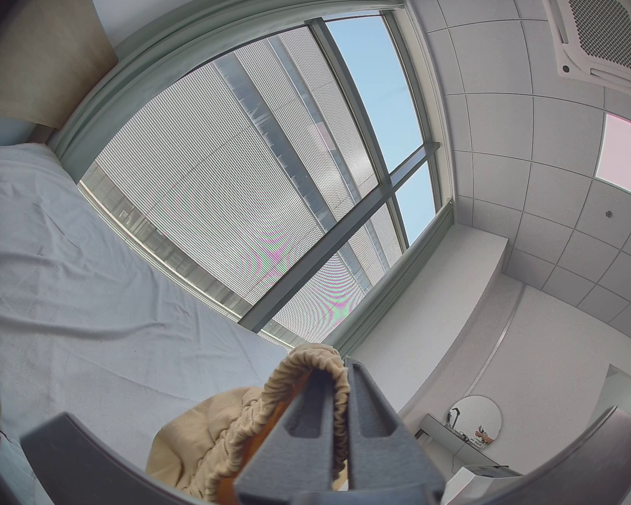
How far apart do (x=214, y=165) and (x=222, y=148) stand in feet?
0.341

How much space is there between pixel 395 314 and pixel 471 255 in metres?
1.194

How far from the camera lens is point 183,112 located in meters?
0.794

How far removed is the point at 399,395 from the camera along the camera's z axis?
4.782 feet

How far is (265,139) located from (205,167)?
384mm

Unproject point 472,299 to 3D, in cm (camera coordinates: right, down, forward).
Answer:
(162.7, 49.3, 166.7)

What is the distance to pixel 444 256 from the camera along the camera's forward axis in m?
2.175

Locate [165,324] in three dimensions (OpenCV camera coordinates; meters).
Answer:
(-0.558, 0.257, 0.616)

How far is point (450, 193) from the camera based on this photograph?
213.3 cm

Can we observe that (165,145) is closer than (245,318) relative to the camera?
Yes

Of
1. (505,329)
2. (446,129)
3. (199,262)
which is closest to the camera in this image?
(199,262)

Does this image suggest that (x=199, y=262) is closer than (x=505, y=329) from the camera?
Yes

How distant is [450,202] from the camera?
217.4cm

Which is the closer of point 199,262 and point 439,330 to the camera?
point 199,262

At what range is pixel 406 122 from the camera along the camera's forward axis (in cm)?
166.2

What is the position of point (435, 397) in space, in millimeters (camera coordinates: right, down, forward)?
(1393, 1727, 1759)

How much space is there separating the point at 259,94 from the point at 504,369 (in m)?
3.479

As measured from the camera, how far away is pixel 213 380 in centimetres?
58.8

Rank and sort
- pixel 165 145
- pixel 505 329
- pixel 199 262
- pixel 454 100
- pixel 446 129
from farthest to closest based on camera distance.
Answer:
1. pixel 505 329
2. pixel 446 129
3. pixel 454 100
4. pixel 199 262
5. pixel 165 145

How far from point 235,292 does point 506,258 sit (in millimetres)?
3180

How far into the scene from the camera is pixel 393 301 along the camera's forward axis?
6.836ft

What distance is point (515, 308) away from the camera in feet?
5.966

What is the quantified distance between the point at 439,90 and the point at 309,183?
5.044 ft
